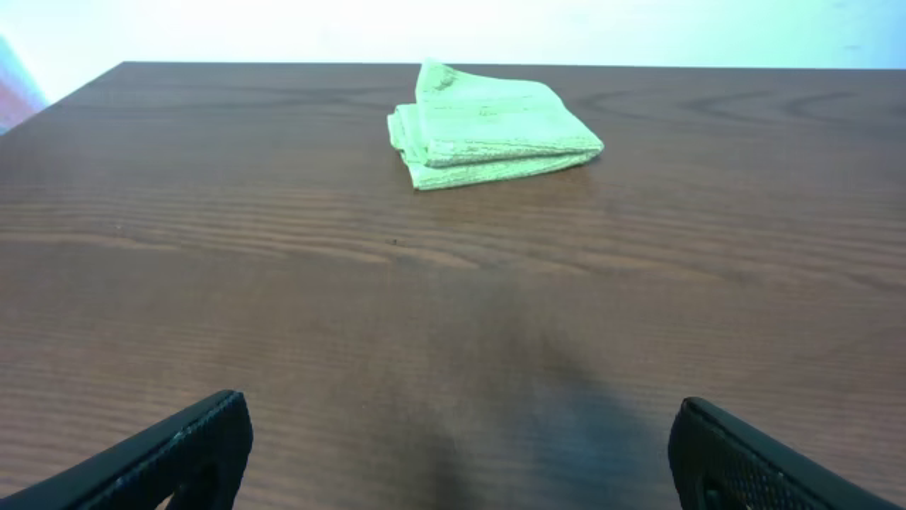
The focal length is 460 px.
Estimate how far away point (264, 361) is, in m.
0.264
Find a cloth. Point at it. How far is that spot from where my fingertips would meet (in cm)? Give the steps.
Where the fingertips would meet: pixel (451, 418), depth ≈ 9.5 cm
Cloth: pixel (486, 129), depth ≈ 37.6 cm
Ahead = object depth − fingertip depth = 37.6 − 9.5 = 28.1 cm
Right of the fingertips ≈ 2.5 cm
Down from the fingertips ≈ -13.7 cm
Distance = √(ahead² + right² + down²) = √(28.1² + 2.5² + (-13.7)²) = 31.4 cm
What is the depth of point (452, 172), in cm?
36.8
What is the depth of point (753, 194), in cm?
35.9
